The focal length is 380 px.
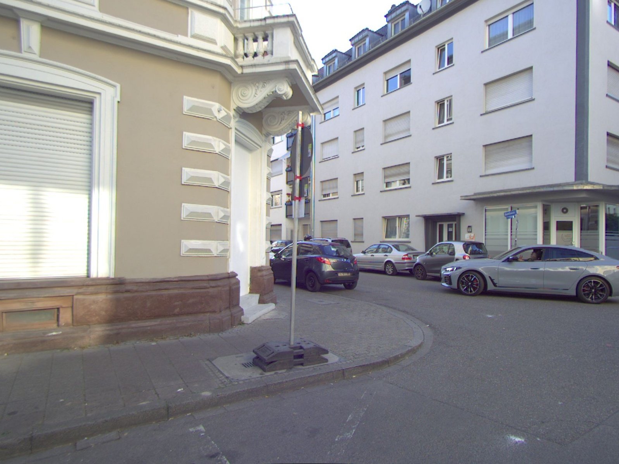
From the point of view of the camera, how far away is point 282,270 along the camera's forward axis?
12.3 meters

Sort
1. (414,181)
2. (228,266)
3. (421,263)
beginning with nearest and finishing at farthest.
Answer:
(228,266) → (421,263) → (414,181)

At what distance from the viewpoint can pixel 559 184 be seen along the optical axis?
1377 cm

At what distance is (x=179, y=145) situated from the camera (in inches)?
234

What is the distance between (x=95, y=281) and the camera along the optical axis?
5.22m

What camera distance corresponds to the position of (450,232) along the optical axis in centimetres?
1903

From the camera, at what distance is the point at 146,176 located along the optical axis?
5.65 meters

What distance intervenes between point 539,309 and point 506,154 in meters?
10.1

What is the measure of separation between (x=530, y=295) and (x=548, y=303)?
58.9 inches

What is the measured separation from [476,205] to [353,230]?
352 inches

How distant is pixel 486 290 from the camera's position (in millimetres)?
11200

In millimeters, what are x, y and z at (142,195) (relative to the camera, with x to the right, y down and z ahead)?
(-2464, -515, 5630)

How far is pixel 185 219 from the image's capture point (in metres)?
5.96

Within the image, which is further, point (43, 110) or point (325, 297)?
point (325, 297)

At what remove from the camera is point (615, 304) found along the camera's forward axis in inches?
350

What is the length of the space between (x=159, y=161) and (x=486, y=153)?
50.8 feet

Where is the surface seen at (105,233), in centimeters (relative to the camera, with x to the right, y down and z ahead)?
(-287, 2, 538)

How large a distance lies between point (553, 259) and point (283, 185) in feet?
80.2

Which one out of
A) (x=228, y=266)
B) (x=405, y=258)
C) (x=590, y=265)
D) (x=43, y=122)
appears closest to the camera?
(x=43, y=122)

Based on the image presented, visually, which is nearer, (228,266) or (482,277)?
(228,266)

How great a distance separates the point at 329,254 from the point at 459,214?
9597mm

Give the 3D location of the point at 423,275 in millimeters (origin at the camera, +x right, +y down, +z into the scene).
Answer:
(4751, 1745, 15886)

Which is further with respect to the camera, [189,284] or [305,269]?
[305,269]
